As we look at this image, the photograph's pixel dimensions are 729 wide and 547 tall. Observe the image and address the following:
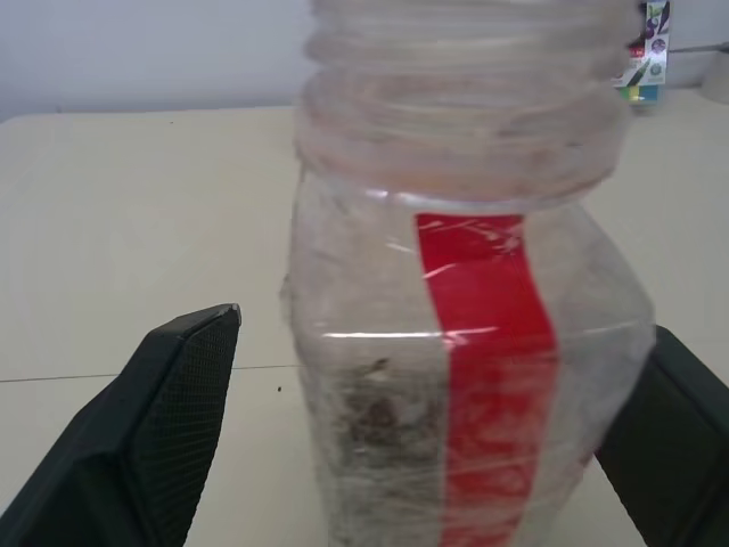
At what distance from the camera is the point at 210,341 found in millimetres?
82

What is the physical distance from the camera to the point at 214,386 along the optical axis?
83mm

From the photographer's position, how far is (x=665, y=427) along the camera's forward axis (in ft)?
0.221

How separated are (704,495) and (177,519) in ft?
0.250

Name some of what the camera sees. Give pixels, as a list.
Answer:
- red strip (484, 343)

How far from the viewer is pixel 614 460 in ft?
0.248

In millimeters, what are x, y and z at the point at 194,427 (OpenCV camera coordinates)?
(-28, 25, 72)

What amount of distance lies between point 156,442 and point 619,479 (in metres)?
0.074

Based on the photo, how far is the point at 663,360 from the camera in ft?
0.232

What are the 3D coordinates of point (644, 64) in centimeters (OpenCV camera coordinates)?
(27.5, -21.2, 44.4)

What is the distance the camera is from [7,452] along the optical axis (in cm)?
17.5

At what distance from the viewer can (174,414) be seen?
67mm

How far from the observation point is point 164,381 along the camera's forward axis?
65 millimetres

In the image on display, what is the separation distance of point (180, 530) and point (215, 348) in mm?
31
